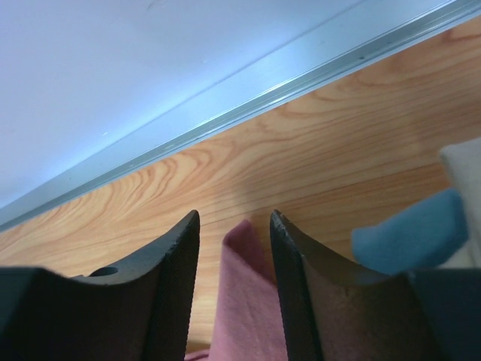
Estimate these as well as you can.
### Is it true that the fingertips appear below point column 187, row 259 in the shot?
No.

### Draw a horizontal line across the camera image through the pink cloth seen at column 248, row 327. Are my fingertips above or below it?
The fingertips appear above the pink cloth seen at column 248, row 327 in the camera image.

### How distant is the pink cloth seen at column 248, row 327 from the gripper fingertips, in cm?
The gap from the gripper tips to the pink cloth seen at column 248, row 327 is around 5.6 centimetres.

